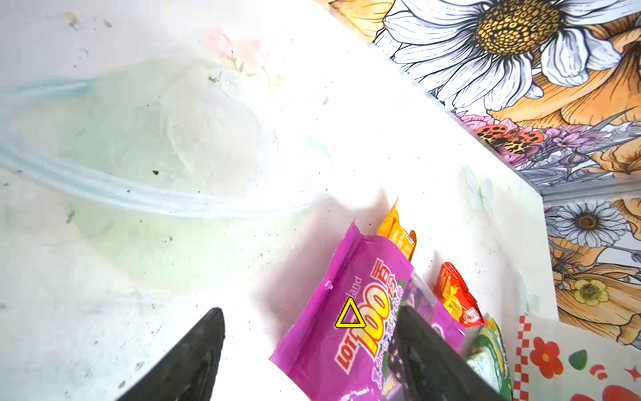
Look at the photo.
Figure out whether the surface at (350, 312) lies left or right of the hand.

Right.

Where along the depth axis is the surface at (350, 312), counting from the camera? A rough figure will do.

About 169 mm.

